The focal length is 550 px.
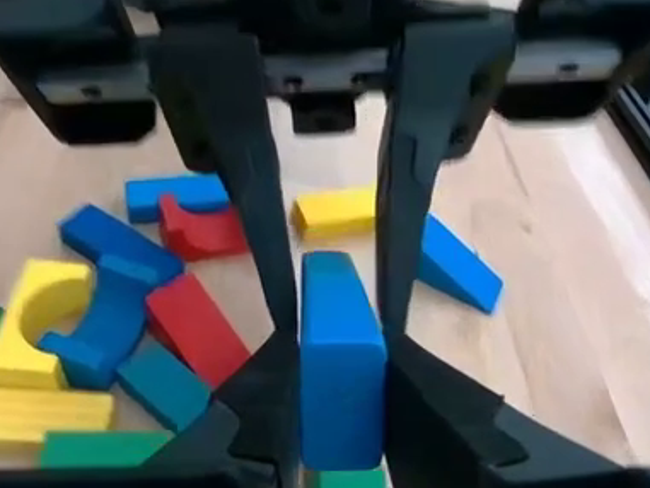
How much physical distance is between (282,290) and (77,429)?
144 millimetres

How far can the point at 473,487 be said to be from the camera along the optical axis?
0.205 feet

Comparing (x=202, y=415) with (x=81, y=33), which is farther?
(x=81, y=33)

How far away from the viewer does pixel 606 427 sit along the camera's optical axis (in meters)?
0.291

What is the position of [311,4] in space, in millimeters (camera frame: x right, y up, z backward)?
(-4, 67, -156)

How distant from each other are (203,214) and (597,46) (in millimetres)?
226

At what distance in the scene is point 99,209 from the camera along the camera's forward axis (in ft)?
1.078

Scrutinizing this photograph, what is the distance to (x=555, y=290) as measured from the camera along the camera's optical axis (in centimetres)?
35.2

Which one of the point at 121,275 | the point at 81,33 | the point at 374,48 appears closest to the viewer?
the point at 81,33

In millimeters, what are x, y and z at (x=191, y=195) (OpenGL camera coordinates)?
(-80, 29, -328)

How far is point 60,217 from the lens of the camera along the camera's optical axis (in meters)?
0.317

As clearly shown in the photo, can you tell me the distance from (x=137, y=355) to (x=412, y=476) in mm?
200

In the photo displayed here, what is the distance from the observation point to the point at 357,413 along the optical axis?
94 millimetres

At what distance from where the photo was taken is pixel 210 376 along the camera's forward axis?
0.841ft

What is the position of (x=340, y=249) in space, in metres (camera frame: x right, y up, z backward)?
(0.009, -0.004, -0.342)

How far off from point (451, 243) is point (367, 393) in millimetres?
248

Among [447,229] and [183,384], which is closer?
[183,384]

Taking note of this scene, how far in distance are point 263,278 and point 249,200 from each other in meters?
0.020

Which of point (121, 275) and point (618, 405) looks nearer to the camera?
point (121, 275)

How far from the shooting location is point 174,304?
26.6 cm

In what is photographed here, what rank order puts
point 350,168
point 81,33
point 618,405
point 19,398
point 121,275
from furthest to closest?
point 350,168 > point 618,405 > point 121,275 > point 19,398 > point 81,33

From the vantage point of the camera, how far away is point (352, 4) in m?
0.156

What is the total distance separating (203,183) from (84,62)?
178 mm
